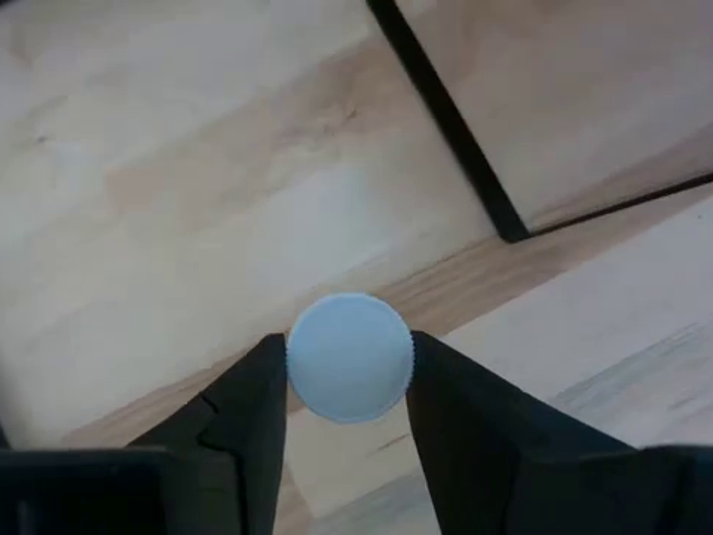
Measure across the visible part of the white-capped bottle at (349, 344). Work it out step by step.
Physical span ≈ 2.7 cm
Edge pixels: (349, 293), (349, 422)
Span in pixels = 422 - 293 = 129 px
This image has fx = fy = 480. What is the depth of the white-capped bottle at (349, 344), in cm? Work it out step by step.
Depth = focal length · physical span / span in pixels = 480 · 2.7 / 129 = 10.0 cm
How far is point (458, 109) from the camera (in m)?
0.215
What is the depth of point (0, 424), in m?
0.216
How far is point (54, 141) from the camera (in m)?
0.222
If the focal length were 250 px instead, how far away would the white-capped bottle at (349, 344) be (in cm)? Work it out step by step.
Depth = focal length · physical span / span in pixels = 250 · 2.7 / 129 = 5.2 cm
